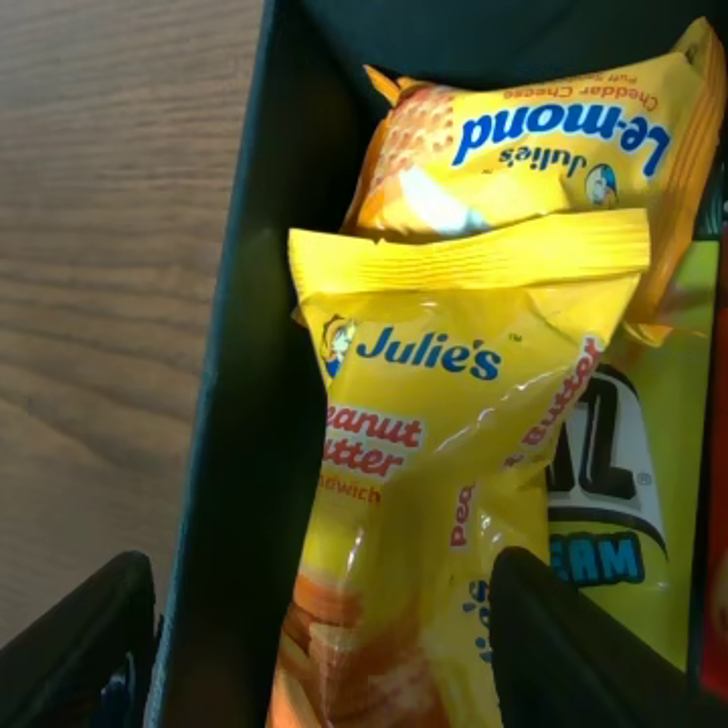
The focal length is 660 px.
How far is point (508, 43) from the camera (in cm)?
13.2
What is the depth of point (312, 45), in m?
0.134
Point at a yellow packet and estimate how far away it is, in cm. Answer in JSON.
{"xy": [595, 140], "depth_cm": 10.7}
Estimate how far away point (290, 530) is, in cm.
13.2
